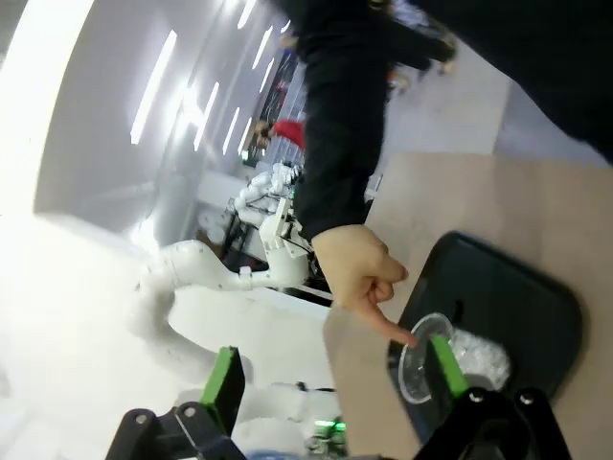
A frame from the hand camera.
depth at the point at (363, 337) (m):
0.73
depth at the point at (124, 135) (m):
2.67
depth at the point at (49, 69) (m):
1.52
depth at the point at (159, 29) (m):
2.41
depth at the point at (37, 200) (m):
1.78
depth at the point at (32, 296) (m):
1.82
the point at (182, 363) range from camera (m):
0.81
